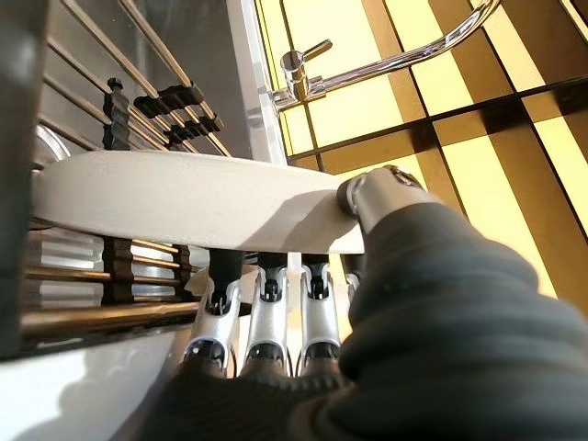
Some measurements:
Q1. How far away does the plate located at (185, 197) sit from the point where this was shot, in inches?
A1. 3.8 inches

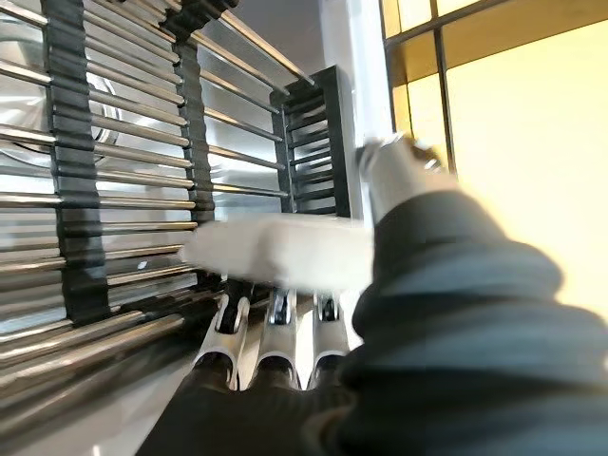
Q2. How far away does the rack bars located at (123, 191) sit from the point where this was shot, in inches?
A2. 6.9 inches

